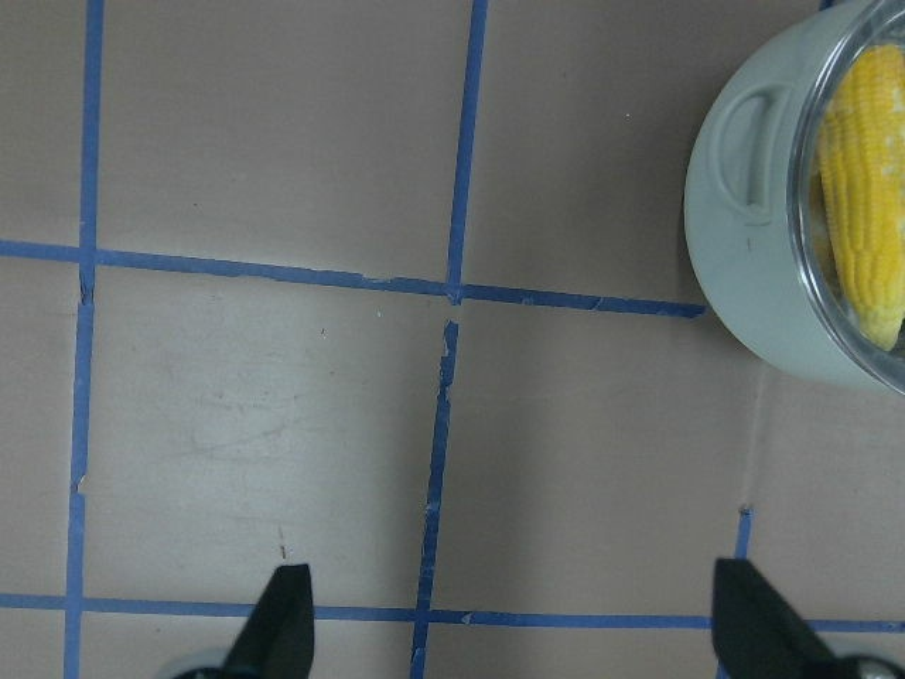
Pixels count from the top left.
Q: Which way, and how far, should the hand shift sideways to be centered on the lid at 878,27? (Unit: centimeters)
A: right: 20.0
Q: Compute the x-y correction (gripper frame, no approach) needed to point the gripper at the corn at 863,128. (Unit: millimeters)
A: right: 220, then up: 155
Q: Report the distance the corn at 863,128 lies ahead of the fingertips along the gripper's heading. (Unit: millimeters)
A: 237
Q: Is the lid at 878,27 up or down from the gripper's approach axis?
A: up
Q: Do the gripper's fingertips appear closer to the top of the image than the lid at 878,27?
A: no
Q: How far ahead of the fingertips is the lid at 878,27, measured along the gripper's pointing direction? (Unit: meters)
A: 0.195
